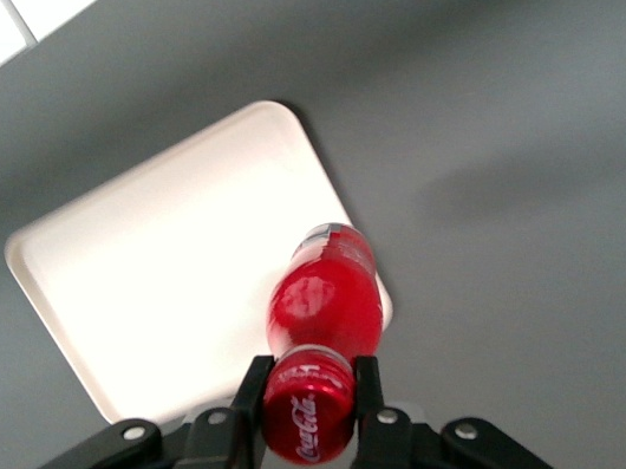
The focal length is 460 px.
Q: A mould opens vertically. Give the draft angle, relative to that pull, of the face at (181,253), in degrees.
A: 89
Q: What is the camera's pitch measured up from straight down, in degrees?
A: 16
